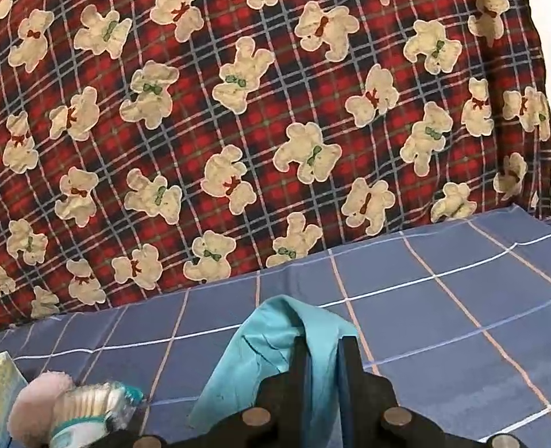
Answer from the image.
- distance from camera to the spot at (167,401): 24.4cm
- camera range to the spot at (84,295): 43.6cm
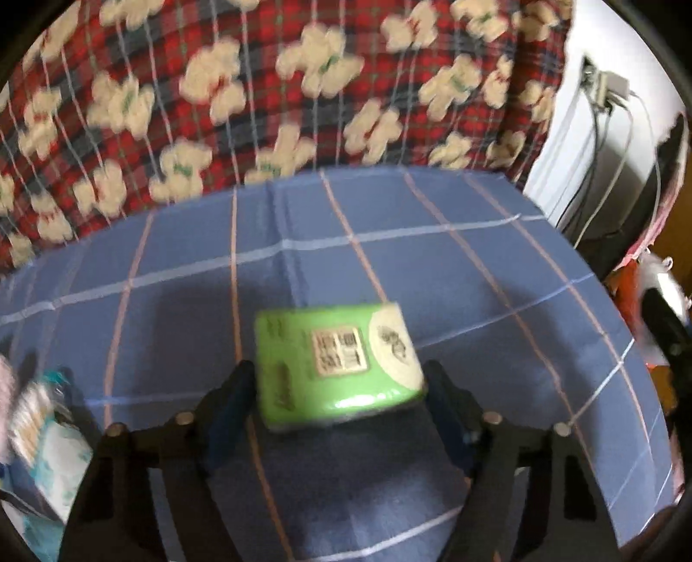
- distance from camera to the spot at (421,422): 11.2cm
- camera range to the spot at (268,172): 24.4cm
